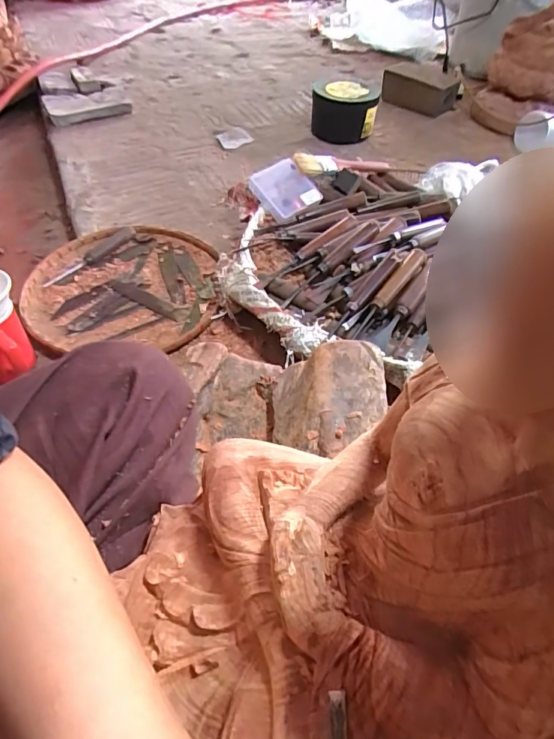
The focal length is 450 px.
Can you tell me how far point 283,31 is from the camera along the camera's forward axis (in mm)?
1620

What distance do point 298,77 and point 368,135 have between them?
41.6 centimetres

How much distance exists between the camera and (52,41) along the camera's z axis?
1742mm

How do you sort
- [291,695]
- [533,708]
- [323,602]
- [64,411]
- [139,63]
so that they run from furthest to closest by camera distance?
[139,63] → [64,411] → [323,602] → [291,695] → [533,708]

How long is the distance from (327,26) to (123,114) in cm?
86.8

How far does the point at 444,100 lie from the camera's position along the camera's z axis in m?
1.066

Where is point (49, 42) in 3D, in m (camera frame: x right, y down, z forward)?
(-0.871, -1.250, 1.736)

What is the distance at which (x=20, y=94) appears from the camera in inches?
49.95

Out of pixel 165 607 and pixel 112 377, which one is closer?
pixel 165 607

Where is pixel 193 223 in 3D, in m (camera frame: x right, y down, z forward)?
(-0.152, -0.265, 0.819)

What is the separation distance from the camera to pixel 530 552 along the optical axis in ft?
0.458

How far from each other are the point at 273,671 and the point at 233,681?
3.7cm

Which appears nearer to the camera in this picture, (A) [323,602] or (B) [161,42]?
(A) [323,602]

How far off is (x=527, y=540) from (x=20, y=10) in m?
2.661

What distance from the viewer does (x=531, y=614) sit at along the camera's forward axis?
0.494 ft

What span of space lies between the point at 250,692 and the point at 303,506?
0.084 metres

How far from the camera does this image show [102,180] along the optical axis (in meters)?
0.936

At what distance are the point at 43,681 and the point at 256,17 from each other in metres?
2.228

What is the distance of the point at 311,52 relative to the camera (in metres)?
1.432

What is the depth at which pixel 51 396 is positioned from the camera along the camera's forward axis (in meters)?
0.317

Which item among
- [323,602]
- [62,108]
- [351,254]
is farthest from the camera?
[62,108]

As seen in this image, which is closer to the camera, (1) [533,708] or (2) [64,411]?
(1) [533,708]

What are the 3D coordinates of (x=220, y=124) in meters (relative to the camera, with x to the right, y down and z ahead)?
(-0.139, -0.599, 1.107)
